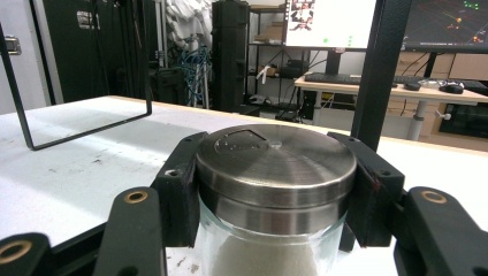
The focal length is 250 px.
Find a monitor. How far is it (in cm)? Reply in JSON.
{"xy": [445, 29], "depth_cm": 122.7}
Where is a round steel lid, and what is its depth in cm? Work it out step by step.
Pixel: (275, 169)
Edges: (198, 178), (352, 178)
Apparent size = 352 - 198 = 154 px
Physical size ≈ 4.6 cm
Distance from the camera = focal length · physical size / apparent size = 250 · 4.6 / 154 = 7.5 cm
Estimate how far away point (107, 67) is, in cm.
190.7
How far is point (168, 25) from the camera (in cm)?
250.6
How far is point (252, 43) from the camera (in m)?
3.003
